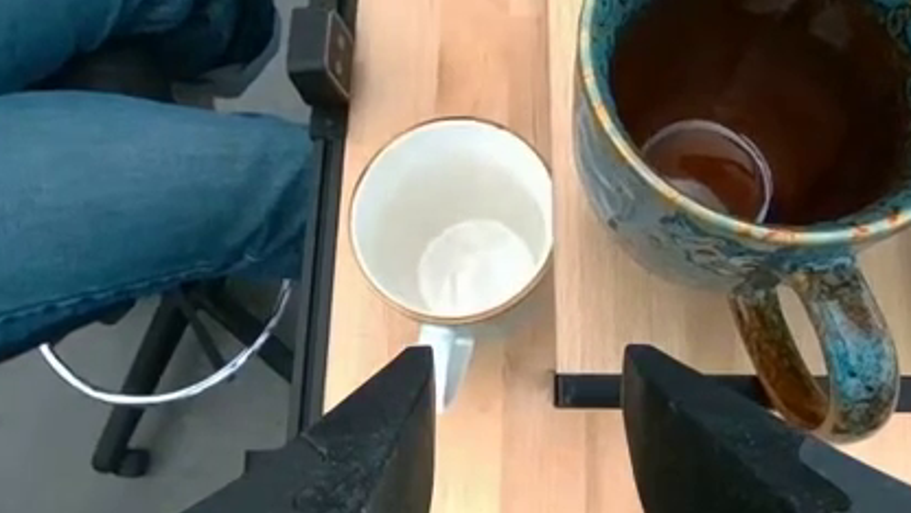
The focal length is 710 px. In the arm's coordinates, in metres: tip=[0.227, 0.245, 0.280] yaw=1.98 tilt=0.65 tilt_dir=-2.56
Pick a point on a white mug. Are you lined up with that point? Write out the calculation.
White mug: at (447, 218)
Spot straight below the gripper: (556, 428)
Offset right in the image ≈ -0.045 m
Offset up in the image ≈ 0.087 m
Image right, in the arm's axes = (cos(yaw), sin(yaw)) = (cos(1.98), sin(1.98)) = (-0.398, 0.917)
Image up, in the arm's axes = (-sin(yaw), cos(yaw)) = (-0.917, -0.398)
Move = offset right × image right + offset up × image up = -0.045 × (-0.398, 0.917) + 0.087 × (-0.917, -0.398) = (-0.062, -0.076) m
Target = tip + move = (0.227, 0.245) + (-0.062, -0.076) = (0.165, 0.169) m
Length of the move = √((-0.062)² + (-0.076)²) = 0.098 m
Lined up (within 0.02 m)? 0.098 ≥ 0.02, so no
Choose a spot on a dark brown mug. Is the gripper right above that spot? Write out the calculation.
Dark brown mug: at (793, 60)
Spot straight below the gripper: (556, 428)
Offset right in the image ≈ 0.079 m
Offset up in the image ≈ 0.106 m
Image right, in the arm's axes = (cos(yaw), sin(yaw)) = (cos(1.98), sin(1.98)) = (-0.398, 0.917)
Image up, in the arm's axes = (-sin(yaw), cos(yaw)) = (-0.917, -0.398)
Move = offset right × image right + offset up × image up = 0.079 × (-0.398, 0.917) + 0.106 × (-0.917, -0.398) = (-0.129, 0.030) m
Target = tip + move = (0.227, 0.245) + (-0.129, 0.030) = (0.098, 0.275) m
Length of the move = √((-0.129)² + 0.030²) = 0.132 m
Lined up (within 0.02 m)? 0.132 ≥ 0.02, so no
